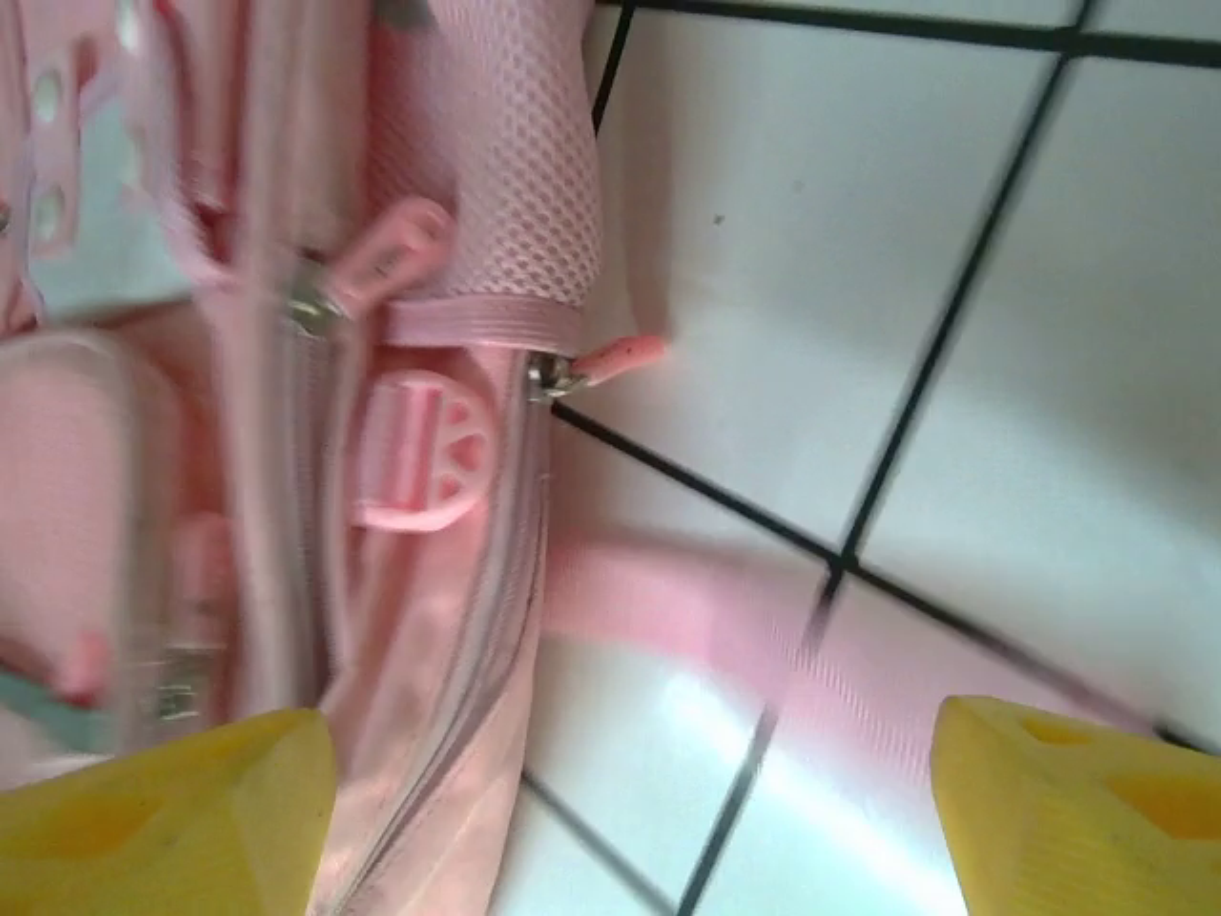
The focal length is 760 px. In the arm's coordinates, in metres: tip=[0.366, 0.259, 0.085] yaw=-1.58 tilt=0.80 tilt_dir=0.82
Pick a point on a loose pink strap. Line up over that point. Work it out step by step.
Loose pink strap: pixel (764, 640)
Going straight down, the gripper lands at: (849, 642)
Offset right in the picture ≈ -0.019 m
Offset up in the picture ≈ -0.001 m
Picture right, in the arm's axes = (cos(yaw), sin(yaw)) = (cos(-1.58), sin(-1.58)) = (-0.009, -1.000)
Picture up, in the arm's axes = (-sin(yaw), cos(yaw)) = (1.000, -0.009)
Move = offset right × picture right + offset up × picture up = -0.019 × (-0.009, -1.000) + (-0.001) × (1.000, -0.009) = (-0.001, 0.019) m
Goal = tip + move = (0.366, 0.259) + (-0.001, 0.019) = (0.365, 0.278) m
Length of the move = √((-0.001)² + 0.019²) = 0.019 m
Already lined up (within 0.02 m)? 0.019 < 0.02, so yes
